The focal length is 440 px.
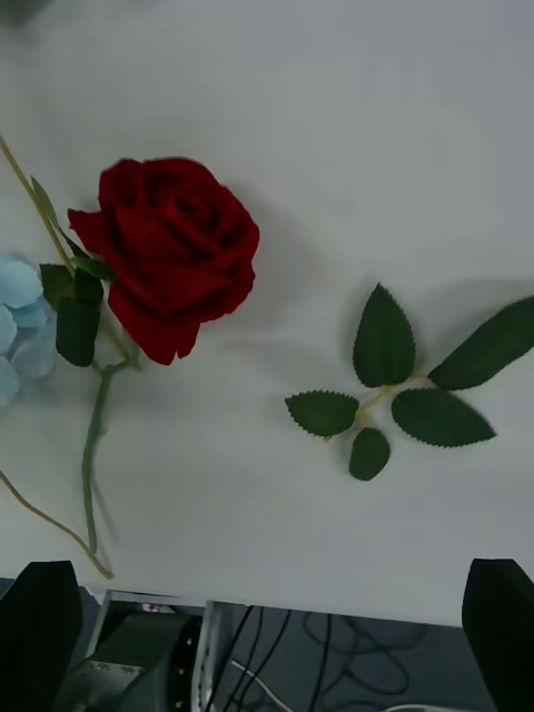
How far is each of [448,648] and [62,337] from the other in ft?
5.16

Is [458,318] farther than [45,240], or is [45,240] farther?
[45,240]

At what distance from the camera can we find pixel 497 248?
21.2 centimetres

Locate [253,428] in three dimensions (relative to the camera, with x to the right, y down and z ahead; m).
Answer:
(-0.005, 0.047, 0.287)

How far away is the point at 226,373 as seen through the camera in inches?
10.86

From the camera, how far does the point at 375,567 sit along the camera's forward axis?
30.9 centimetres

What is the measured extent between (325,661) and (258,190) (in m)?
1.72

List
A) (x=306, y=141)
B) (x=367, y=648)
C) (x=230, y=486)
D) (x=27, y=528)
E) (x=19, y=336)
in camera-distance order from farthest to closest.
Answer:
(x=367, y=648) → (x=27, y=528) → (x=230, y=486) → (x=19, y=336) → (x=306, y=141)

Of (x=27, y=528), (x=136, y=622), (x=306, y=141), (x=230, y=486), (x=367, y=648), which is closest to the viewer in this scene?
(x=306, y=141)

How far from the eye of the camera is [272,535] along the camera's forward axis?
320 mm

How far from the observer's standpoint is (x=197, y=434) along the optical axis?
0.984ft

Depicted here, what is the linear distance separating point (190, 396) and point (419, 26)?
8.99 inches

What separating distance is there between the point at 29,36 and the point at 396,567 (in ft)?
1.28

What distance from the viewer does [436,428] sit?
0.25m

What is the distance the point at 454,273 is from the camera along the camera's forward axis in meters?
0.22

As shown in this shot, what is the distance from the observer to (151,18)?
0.684 ft

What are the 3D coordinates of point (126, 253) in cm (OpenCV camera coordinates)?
(-5.8, -4.5, 18.8)

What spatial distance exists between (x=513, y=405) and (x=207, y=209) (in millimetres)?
193

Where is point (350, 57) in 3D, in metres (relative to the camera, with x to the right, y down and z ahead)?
(0.041, -0.136, 0.196)

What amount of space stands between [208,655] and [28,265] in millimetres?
555

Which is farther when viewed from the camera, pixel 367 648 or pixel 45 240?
pixel 367 648

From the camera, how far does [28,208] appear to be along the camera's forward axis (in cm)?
26.4
